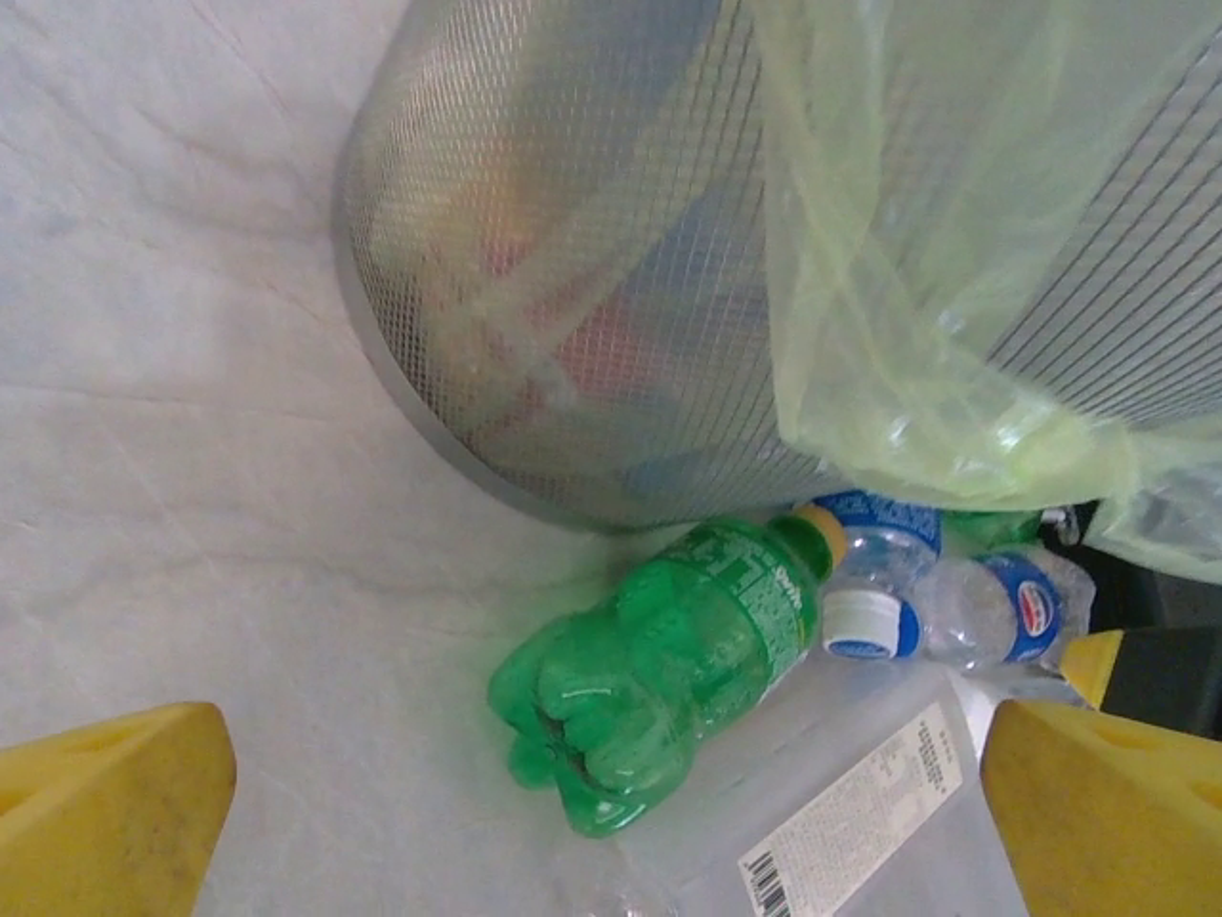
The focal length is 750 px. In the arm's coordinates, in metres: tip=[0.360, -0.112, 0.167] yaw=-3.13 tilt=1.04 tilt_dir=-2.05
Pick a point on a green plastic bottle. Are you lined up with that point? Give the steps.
Green plastic bottle: pixel (613, 696)
Going straight down, the gripper lands at: (260, 767)
Offset right in the picture ≈ 0.076 m
Offset up in the picture ≈ 0.018 m
Picture right, in the arm's axes = (cos(yaw), sin(yaw)) = (cos(-3.13), sin(-3.13)) = (-1.000, -0.012)
Picture up, in the arm's axes = (-sin(yaw), cos(yaw)) = (0.012, -1.000)
Move = offset right × picture right + offset up × picture up = 0.076 × (-1.000, -0.012) + 0.018 × (0.012, -1.000) = (-0.076, -0.019) m
Goal = tip + move = (0.360, -0.112) + (-0.076, -0.019) = (0.284, -0.131) m
Length of the move = √((-0.076)² + (-0.019)²) = 0.078 m
Lined up (within 0.02 m)? 0.078 ≥ 0.02, so no
